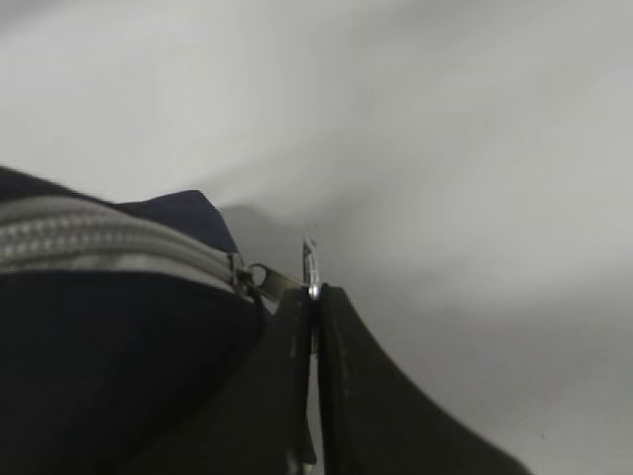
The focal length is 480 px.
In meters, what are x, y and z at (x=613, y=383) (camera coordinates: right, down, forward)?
(0.129, 0.072, 0.214)

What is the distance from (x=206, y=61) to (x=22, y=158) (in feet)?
0.45

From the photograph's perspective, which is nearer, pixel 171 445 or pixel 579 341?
pixel 171 445

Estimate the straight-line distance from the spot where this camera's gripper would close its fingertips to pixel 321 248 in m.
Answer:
0.14

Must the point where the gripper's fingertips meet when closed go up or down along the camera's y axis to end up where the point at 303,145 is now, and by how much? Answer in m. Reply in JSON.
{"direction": "up", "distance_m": 0.069}

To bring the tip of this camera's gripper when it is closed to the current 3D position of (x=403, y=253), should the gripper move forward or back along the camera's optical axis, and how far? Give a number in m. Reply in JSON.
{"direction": "forward", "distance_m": 0.129}

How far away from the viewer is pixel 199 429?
6.5 centimetres

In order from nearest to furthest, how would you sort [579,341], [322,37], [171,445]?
[171,445] → [579,341] → [322,37]

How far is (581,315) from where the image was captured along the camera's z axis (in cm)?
22.7

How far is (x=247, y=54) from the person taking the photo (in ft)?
1.05

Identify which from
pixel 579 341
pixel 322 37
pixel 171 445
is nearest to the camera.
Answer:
pixel 171 445

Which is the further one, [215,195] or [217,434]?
[215,195]

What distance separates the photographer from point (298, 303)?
0.348 feet

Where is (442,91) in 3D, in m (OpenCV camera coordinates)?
(0.072, -0.074, 0.283)

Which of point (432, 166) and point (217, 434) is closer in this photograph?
point (217, 434)

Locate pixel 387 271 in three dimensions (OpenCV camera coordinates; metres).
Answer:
(0.035, 0.027, 0.248)

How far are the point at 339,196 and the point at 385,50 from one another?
0.334 ft

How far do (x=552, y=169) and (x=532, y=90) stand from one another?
0.05 m

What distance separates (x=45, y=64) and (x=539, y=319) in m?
0.36

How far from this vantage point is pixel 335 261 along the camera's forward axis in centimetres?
25.4

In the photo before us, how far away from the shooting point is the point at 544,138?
0.26m

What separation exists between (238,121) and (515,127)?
0.530ft

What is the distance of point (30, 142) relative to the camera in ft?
1.07

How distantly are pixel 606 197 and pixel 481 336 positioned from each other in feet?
0.31

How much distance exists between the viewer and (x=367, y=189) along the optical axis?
266mm

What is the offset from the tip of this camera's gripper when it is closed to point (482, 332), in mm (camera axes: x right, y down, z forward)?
(78, 28, 110)

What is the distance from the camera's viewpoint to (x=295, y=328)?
9.5 centimetres
